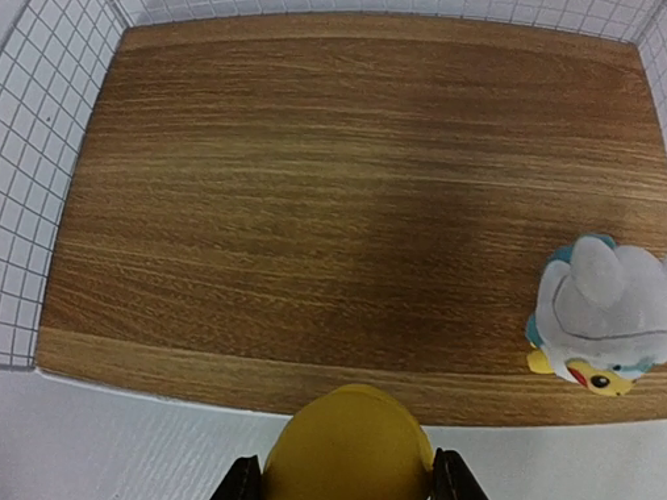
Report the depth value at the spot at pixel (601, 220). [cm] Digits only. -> 16.8
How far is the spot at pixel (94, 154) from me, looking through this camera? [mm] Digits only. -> 201
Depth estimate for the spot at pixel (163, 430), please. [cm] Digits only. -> 17.3
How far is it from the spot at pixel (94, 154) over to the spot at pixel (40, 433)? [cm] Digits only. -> 14.0
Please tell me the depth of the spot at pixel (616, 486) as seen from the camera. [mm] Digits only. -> 147
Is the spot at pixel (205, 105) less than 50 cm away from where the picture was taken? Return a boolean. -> True
